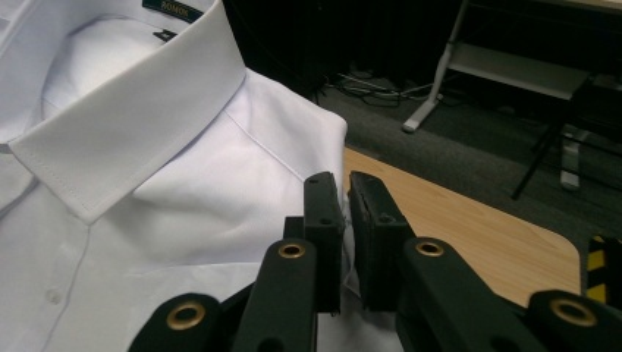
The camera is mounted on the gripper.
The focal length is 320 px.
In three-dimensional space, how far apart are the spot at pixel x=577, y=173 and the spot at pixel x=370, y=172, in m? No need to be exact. roughly 1.57 m
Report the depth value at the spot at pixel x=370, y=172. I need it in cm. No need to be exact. The depth is 47 cm.
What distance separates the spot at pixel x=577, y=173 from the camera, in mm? It's roughly 1507 mm from the lens.
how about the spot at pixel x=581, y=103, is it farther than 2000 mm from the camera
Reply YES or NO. NO
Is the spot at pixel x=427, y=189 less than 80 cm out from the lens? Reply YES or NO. YES
